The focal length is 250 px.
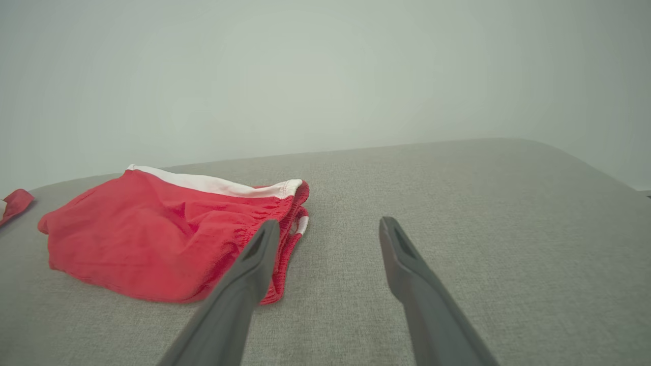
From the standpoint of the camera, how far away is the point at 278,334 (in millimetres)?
175

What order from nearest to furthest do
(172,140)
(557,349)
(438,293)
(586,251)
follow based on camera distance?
(438,293) → (557,349) → (586,251) → (172,140)

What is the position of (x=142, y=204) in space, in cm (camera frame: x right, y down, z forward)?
(-20.6, 0.1, 27.7)

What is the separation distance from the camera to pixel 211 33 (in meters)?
0.513

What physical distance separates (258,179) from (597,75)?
796 mm

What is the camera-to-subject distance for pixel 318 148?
637mm

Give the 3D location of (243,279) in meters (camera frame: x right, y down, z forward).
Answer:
(-0.025, 0.024, 0.077)

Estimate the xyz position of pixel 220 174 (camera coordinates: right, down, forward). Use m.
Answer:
(-0.168, -0.047, 0.402)

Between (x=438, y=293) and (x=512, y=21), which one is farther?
(x=512, y=21)

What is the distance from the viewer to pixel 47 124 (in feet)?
2.002

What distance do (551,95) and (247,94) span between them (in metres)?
0.710

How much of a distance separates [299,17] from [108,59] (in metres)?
0.436

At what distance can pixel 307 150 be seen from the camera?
0.642 m

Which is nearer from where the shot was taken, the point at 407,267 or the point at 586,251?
the point at 407,267

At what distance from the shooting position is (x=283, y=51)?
1.739 ft

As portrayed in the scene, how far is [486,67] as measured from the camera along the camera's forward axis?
1.760 feet

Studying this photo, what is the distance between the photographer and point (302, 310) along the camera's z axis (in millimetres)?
187

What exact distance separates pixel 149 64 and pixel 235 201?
1.721 feet

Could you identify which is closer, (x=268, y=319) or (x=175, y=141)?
(x=268, y=319)

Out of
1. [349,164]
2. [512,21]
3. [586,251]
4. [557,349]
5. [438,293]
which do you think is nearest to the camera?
[438,293]

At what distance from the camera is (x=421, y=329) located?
63 millimetres

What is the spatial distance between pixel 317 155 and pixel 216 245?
0.282m

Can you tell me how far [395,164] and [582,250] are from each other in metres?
0.222
